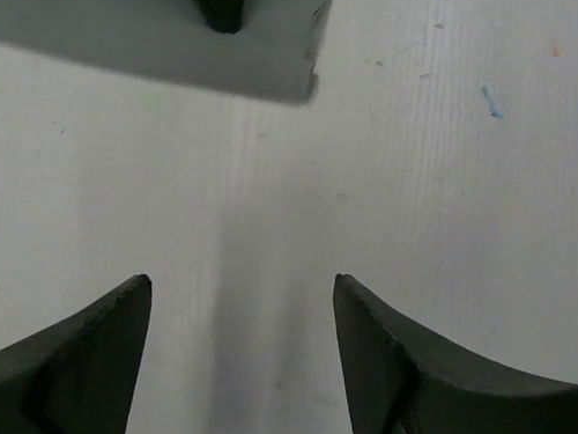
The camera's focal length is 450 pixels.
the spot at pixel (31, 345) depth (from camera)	3.4 in.
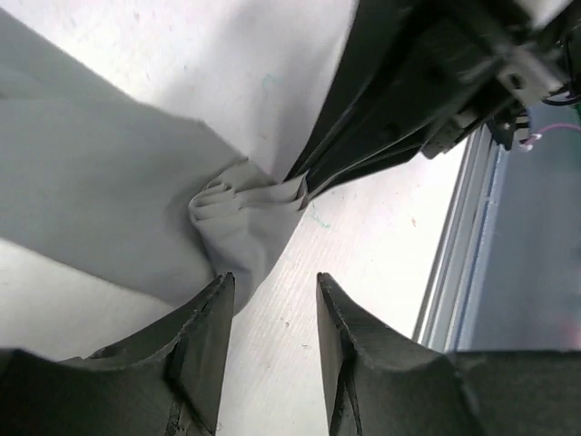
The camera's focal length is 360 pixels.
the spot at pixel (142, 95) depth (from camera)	6.6 in.
